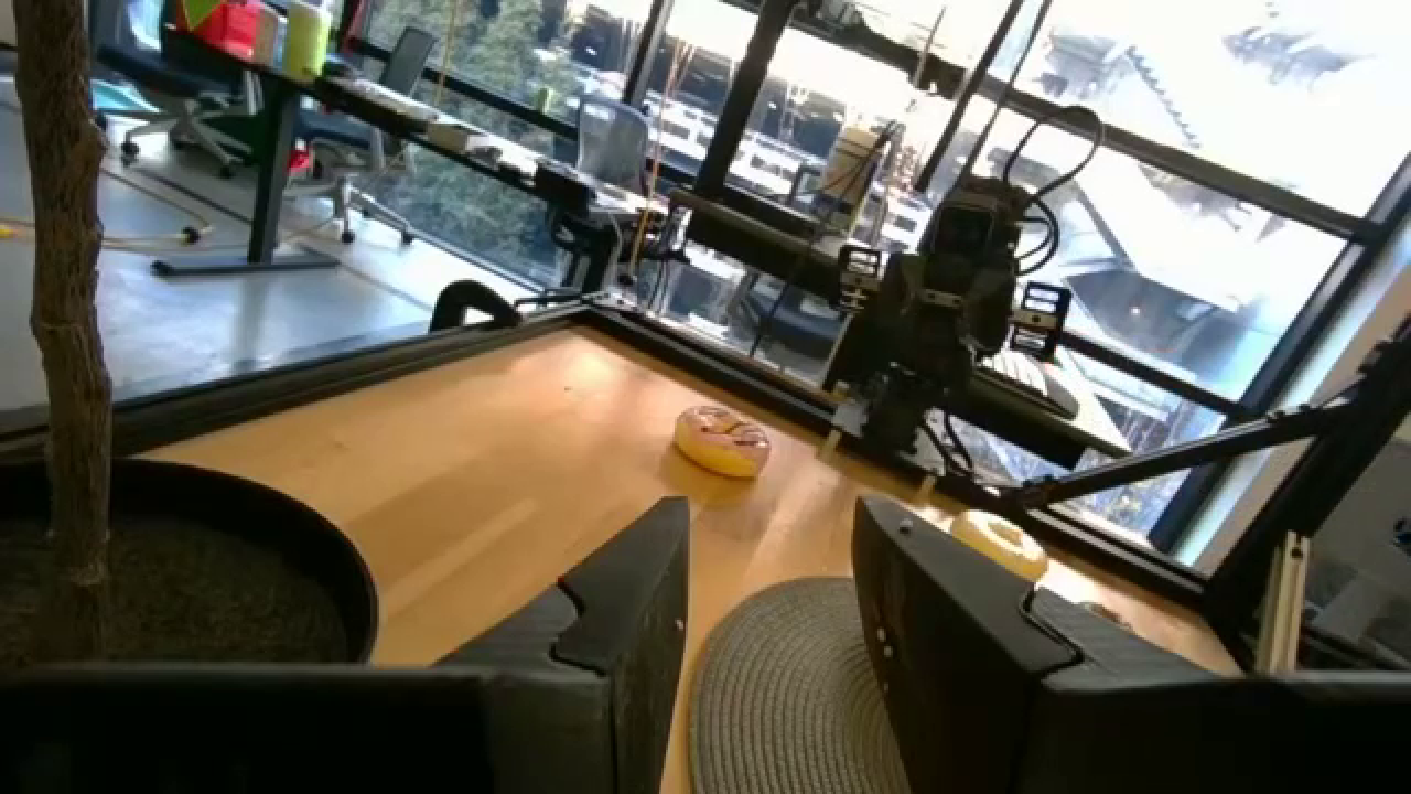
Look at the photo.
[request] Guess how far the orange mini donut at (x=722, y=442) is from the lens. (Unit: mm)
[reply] 590
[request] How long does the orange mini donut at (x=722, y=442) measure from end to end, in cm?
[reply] 8.2
